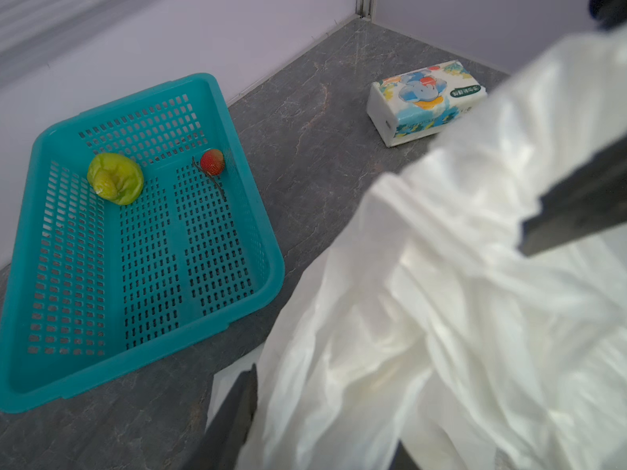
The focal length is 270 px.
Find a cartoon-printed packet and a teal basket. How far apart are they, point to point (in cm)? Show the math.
Cartoon-printed packet: pixel (419, 100), depth ≈ 38.1 cm
Teal basket: pixel (128, 281), depth ≈ 37.1 cm
Offset across the image ≈ 47.3 cm
Depth offset = 38.1 - 37.1 = 1.0 cm
Total distance = √(offset across the image² + depth offset²) = √(47.3² + 1.0²) = 47.3 cm
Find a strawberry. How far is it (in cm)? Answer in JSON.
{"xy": [213, 161], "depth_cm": 41.2}
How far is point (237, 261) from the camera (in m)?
0.367
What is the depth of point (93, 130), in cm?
39.7
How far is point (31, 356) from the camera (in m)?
0.250
